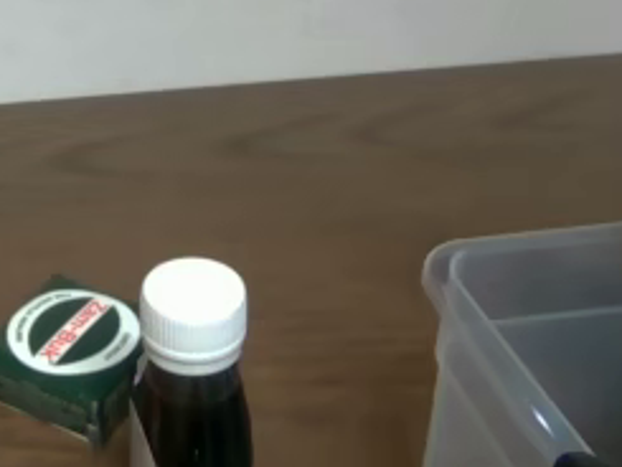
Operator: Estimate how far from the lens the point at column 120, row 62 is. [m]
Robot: 0.58 meters
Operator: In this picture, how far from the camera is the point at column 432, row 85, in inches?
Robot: 26 inches
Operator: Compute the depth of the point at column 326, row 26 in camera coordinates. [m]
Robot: 0.62 meters
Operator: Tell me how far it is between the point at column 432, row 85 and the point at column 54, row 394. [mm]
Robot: 434 millimeters
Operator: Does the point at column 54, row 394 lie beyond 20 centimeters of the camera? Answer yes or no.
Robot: yes
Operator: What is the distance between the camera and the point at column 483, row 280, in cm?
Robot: 27 centimeters
